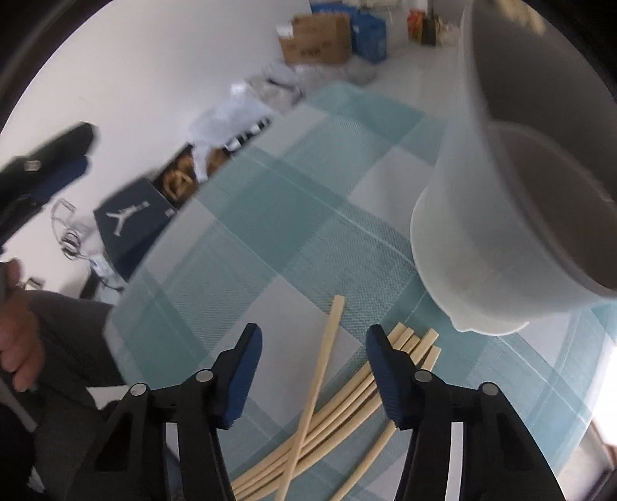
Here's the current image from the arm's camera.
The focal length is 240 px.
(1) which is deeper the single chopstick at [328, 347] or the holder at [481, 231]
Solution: The single chopstick.
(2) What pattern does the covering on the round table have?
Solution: It has a checked pattern of blue-green and pale squares.
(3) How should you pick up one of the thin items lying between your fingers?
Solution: Grip it gently around its middle
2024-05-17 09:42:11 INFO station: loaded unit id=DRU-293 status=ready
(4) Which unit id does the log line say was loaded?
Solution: The log line says the unit id is DRU-293.
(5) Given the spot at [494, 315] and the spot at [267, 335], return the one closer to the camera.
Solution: The spot at [494, 315].
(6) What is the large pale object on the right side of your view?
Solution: A white, cup-like container
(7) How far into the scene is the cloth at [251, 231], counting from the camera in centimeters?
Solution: 16.9 cm.
